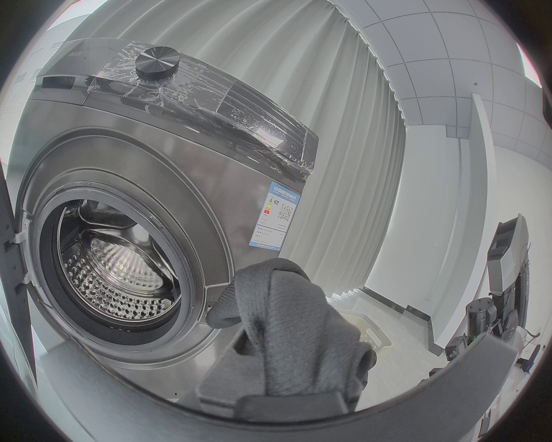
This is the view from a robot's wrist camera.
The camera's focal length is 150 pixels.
(1) Give the 3D coordinates of the blue-and-white label relative to the camera origin, in inches, with the axis convention x right, y up, z backward.
Solution: 0.3, 1.1, -9.9
